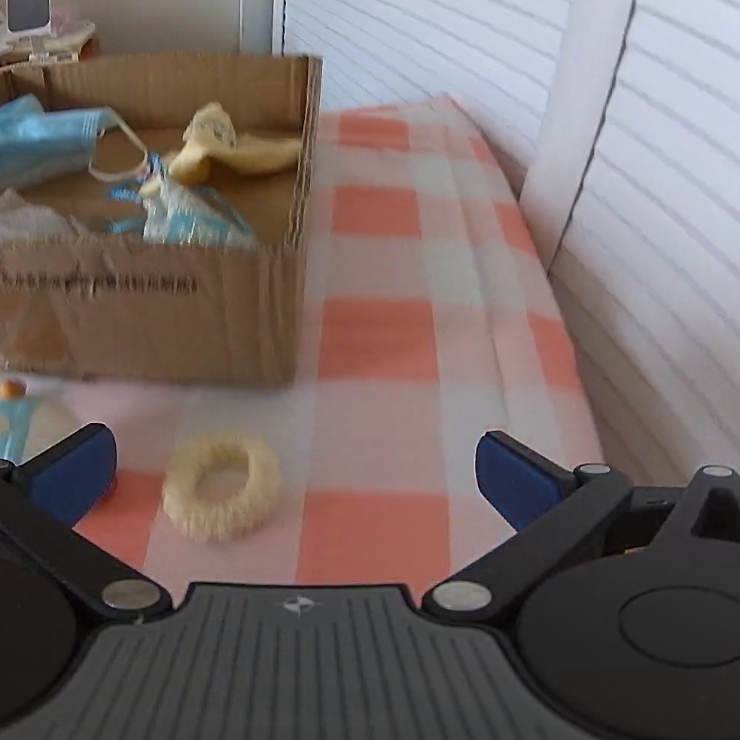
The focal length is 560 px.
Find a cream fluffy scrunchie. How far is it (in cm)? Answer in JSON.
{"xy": [226, 518], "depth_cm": 19.4}
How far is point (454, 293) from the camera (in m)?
0.294
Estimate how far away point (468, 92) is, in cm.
48.5
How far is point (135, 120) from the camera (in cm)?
40.9
